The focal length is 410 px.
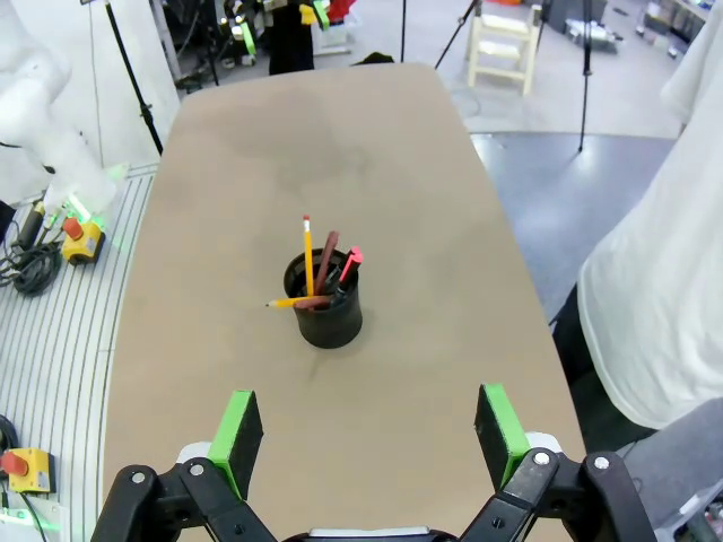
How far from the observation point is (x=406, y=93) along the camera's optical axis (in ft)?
2.66

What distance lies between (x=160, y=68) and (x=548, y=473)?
2.32 m

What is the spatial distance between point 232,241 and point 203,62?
303.4 cm

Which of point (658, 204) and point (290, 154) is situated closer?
point (658, 204)

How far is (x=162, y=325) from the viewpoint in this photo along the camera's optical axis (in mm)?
529

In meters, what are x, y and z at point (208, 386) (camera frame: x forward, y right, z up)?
(0.481, -0.193, -0.131)

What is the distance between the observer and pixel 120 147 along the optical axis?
64.25 inches

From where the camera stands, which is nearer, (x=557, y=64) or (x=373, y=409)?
(x=373, y=409)

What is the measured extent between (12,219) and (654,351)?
1.47 m

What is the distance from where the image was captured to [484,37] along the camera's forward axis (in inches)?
112.50

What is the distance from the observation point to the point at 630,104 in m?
2.53

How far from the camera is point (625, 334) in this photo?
1.685 feet

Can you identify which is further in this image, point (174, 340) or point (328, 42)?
point (328, 42)

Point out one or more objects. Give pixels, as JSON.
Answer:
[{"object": "red button", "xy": [10, 462]}]

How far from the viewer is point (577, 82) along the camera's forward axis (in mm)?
2639

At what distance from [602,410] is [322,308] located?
0.53 m

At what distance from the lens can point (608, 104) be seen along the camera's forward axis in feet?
8.19

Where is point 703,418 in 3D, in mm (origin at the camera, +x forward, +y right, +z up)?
(1241, 1460, -581)
